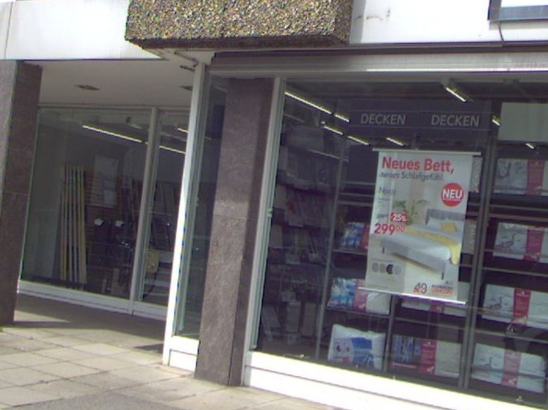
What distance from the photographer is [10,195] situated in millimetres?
9197

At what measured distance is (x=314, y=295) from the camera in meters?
9.64

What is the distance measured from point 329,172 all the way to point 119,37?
9.62 feet

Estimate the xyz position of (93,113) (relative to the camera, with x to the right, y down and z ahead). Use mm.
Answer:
(-2724, -1308, 12553)

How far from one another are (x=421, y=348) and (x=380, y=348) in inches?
17.9

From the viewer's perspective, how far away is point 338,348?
7.92 m

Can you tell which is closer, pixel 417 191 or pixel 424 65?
pixel 424 65

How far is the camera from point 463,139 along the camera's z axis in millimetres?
7603

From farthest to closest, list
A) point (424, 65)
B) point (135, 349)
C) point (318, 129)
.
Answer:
1. point (318, 129)
2. point (135, 349)
3. point (424, 65)

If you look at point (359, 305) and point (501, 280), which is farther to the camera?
point (359, 305)

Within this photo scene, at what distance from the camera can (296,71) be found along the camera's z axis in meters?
7.02

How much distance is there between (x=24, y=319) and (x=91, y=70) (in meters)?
3.06

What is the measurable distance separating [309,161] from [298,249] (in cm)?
102

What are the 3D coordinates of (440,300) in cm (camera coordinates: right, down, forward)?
(137, 76, 683)

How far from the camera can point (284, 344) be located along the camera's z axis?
8.76m

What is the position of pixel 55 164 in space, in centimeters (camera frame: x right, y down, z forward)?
(-348, -62, 1322)

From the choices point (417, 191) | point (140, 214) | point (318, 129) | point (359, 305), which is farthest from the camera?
point (140, 214)

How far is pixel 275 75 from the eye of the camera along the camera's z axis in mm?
7217

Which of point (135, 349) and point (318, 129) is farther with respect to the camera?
point (318, 129)

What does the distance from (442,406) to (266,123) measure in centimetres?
283

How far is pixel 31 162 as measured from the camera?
9.42m

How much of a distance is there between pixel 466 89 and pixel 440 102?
24.8 inches

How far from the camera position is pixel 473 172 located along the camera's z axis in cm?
693
